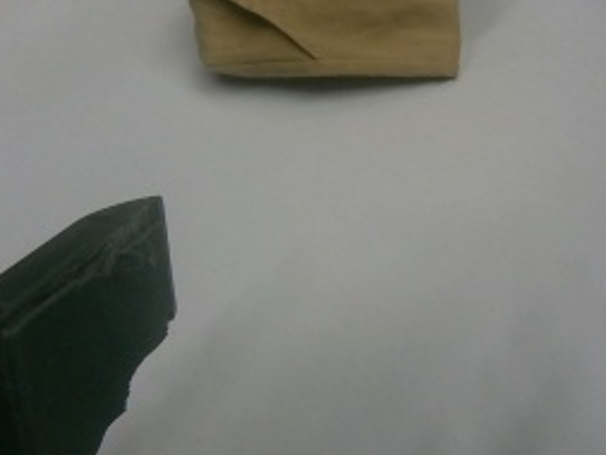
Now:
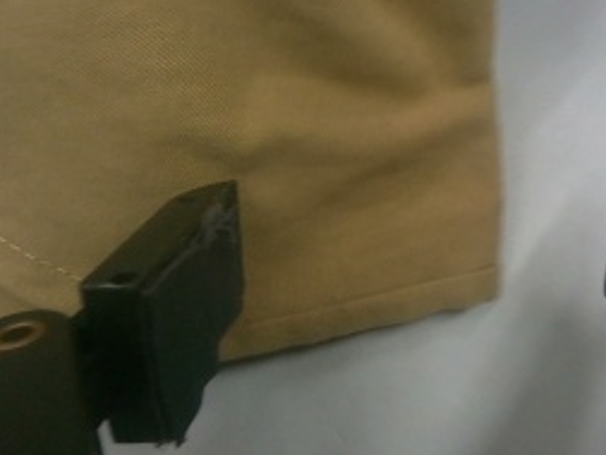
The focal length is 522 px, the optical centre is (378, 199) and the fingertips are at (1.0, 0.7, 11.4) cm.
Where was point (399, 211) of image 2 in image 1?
[421, 33]
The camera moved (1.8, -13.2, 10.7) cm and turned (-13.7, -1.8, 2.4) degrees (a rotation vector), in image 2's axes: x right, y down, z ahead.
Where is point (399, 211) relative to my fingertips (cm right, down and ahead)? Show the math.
In image 1: (421, 33)
Lens distortion: small
Without the rotation = (421, 33) rotated by (13.7, 1.8, -2.4) degrees = (433, -122)
Shift in y = -122 - 211 = -333 px
Pixels from centre = -122 - 199 = -321 px
Depth = (focal length * move down - pixels from centre * move ahead) / shift = (522 * (-13.2) - (-321) * 10.7) / (-333) = (-6890.4 - (-3434.7)) / (-333) = -3455.7 / (-333) = 10.4 cm
Right of the camera = (x - centre x) * depth / focal length = (399 - 378) * 10.4 / 522 = 0.4 cm
Down from the camera = (y - centre y) * depth / focal length = (211 - 199) * 10.4 / 522 = 0.2 cm
Offset = (right, down, depth) - fingertips = (0.4, 0.2, 10.4) - (1.0, 0.7, 11.4) = (-0.6, -0.5, -1.0) cm
If I closed now, would that point be between the fingertips? yes
